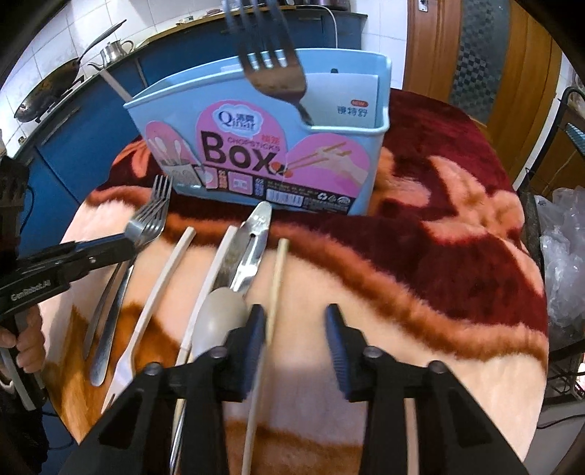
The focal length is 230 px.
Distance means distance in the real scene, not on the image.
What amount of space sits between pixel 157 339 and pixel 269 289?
86 mm

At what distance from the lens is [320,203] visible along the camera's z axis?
155mm

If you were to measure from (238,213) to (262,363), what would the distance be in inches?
4.32

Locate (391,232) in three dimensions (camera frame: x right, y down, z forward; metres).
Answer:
(0.067, -0.014, 0.142)

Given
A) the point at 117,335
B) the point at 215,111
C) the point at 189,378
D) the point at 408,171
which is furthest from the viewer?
the point at 408,171

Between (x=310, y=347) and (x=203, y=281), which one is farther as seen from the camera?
(x=203, y=281)

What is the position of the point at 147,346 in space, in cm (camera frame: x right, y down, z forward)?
(-10.0, 6.4, 12.1)

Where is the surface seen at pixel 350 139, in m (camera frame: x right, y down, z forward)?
(0.030, -0.061, 0.106)

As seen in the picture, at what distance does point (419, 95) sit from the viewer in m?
0.28

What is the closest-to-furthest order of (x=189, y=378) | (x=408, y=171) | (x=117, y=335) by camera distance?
(x=189, y=378) → (x=117, y=335) → (x=408, y=171)

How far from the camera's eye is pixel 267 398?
10.2cm

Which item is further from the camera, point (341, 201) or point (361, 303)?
point (341, 201)

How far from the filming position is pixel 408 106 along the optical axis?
0.25 m

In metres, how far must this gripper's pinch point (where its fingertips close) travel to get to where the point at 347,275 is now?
0.04

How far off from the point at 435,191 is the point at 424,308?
0.377ft

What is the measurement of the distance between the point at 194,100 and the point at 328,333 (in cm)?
14.7

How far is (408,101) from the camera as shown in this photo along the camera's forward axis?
0.26 meters

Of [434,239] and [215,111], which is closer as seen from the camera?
[215,111]

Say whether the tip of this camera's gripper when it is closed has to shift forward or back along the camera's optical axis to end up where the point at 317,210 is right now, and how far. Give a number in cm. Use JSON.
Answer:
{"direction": "forward", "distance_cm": 3.2}

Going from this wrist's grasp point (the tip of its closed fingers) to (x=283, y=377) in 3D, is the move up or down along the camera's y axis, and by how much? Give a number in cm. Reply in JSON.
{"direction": "down", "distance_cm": 3.0}

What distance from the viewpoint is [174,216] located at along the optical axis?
0.17 meters

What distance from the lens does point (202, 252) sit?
0.499ft

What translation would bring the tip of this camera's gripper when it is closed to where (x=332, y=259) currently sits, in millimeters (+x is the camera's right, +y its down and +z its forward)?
(23, -33, 9)

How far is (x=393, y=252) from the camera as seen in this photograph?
13.5 cm

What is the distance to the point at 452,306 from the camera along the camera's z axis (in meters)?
0.11

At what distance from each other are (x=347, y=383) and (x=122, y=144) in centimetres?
68.4

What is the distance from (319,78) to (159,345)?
21.2 centimetres
